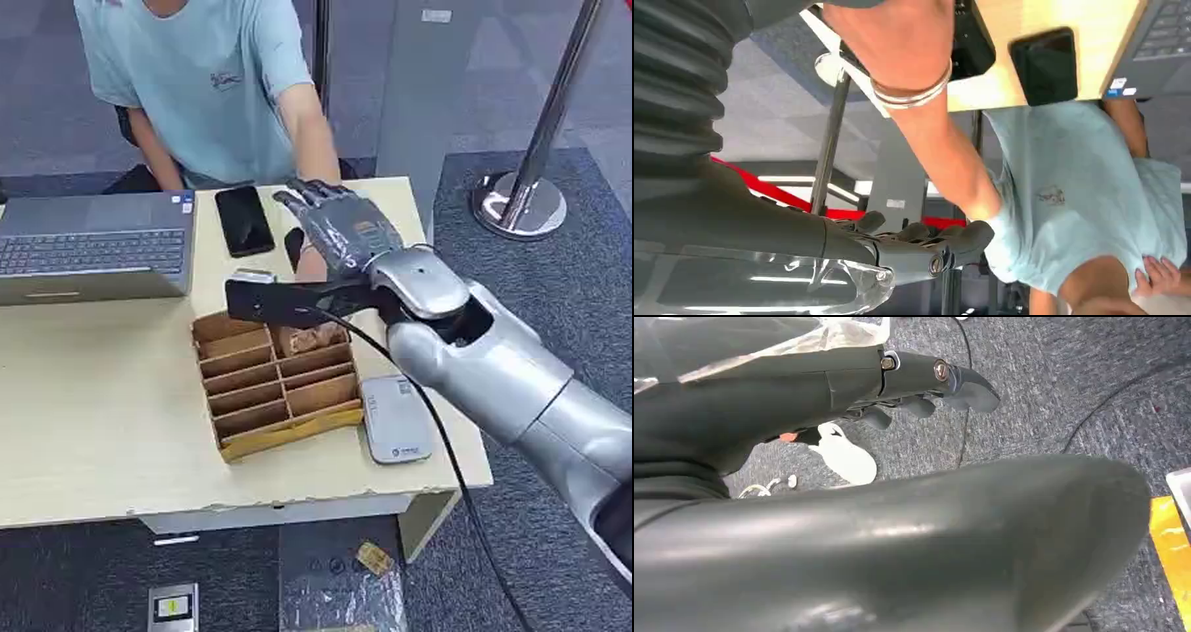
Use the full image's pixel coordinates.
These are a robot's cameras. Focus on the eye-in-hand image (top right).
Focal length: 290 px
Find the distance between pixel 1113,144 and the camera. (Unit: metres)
The camera is 0.646 m from pixel 1113,144.
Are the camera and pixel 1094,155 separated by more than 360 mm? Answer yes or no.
Yes.
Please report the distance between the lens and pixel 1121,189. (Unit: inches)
Roughly 24.0 in from the viewpoint.
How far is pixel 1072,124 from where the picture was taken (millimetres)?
674 mm, roughly.
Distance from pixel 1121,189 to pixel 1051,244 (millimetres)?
roughly 199 mm
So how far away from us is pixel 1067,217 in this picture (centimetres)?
59.0 cm or so.
